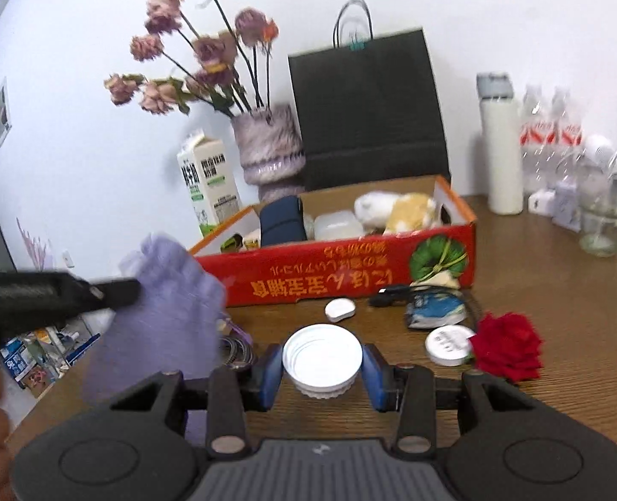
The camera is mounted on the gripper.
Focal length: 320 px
Tell me the distance from the viewpoint to the blue-white packet seen at (433, 310).
a) 17.4 cm
b) 12.4 cm
c) 24.4 cm
Answer: c
What's the distance to the white round lid seen at (322, 360) from the camera position?
a) 12.3 cm
b) 21.5 cm
c) 37.6 cm
Answer: a
Estimate how far from the lens the white tin seen at (449, 344) is.
a) 21.2 cm
b) 12.3 cm
Answer: a
How far away does the dark blue pouch seen at (281, 221) sit from the point where this was shot?
a) 22.9 cm
b) 44.0 cm
Answer: b
Estimate depth: the small white case seen at (341, 309).
a) 41.8 cm
b) 29.2 cm
Answer: b
The box seen at (364, 267): more than 10 cm from the lens or not?
a) Yes
b) No
Answer: a
Which is nearest the camera out of the spot at pixel (151, 65) and the milk carton seen at (208, 182)?
a) the spot at pixel (151, 65)
b) the milk carton seen at (208, 182)
Answer: b
